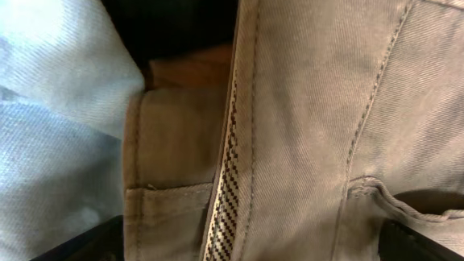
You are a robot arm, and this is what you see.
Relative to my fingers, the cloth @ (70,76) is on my left.
